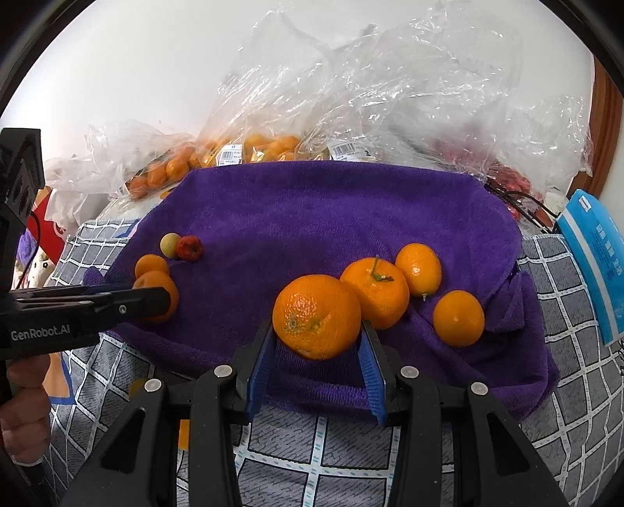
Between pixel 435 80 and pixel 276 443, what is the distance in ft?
0.998

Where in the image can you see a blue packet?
[597,257]

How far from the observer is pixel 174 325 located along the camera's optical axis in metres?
0.155

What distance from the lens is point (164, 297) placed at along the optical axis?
138 mm

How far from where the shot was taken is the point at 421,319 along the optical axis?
0.139m

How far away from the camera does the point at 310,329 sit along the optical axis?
99 millimetres

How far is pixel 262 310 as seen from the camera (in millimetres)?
160

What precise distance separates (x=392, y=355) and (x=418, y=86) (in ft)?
0.755

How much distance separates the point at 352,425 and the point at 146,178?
0.433 m

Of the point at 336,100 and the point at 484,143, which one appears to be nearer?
the point at 484,143

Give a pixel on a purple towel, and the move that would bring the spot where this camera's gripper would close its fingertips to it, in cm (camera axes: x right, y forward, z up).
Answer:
(332, 218), offset (1.3, 8.6, 7.9)

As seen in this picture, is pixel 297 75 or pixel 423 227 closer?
pixel 423 227

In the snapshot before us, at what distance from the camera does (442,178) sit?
0.655 ft

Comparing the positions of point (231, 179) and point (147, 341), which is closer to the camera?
point (147, 341)

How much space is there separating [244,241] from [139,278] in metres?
0.097

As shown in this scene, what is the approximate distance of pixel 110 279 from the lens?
152mm

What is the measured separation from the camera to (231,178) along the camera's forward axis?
0.245m

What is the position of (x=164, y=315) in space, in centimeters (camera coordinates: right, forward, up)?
(-10.6, 14.1, -3.5)

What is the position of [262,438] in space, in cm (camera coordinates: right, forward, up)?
(-3.0, 10.7, -9.7)
